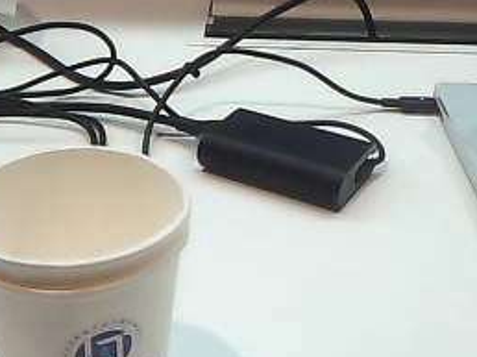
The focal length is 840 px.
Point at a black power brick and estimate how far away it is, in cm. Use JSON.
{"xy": [305, 161], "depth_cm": 45.1}
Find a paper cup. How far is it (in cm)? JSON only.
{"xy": [67, 233], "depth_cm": 30.7}
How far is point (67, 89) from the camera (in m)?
0.564
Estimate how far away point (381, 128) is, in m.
0.533
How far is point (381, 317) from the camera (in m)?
0.370
